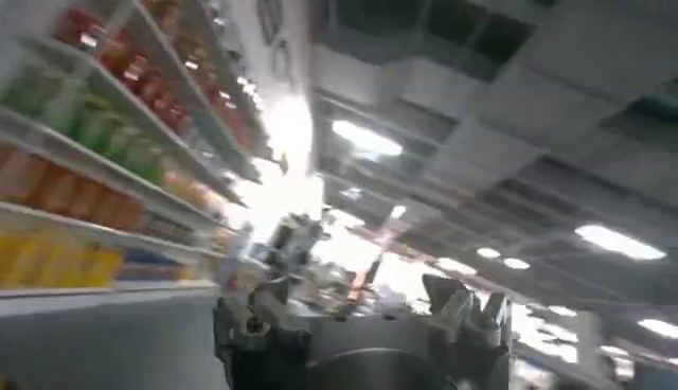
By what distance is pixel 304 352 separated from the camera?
0.443 ft
